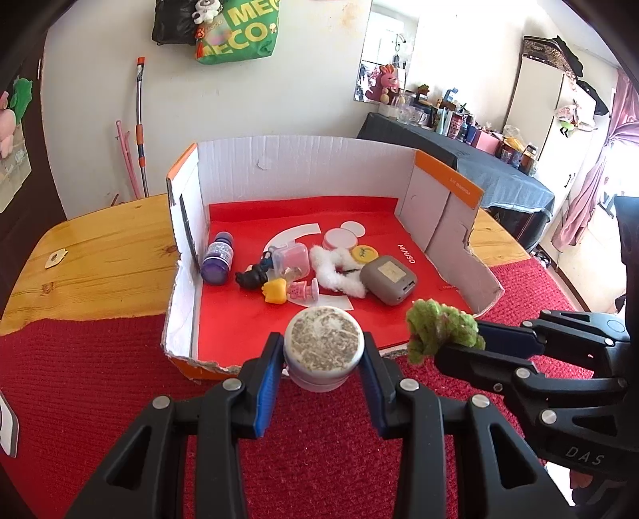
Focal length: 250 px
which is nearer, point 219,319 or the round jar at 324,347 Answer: The round jar at 324,347 is closest.
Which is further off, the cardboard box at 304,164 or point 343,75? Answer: It's point 343,75.
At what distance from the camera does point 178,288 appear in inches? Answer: About 6 inches from the camera.
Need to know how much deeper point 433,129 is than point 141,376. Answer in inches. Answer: 35 inches, approximately.
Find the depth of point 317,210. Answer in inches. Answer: About 12 inches from the camera.
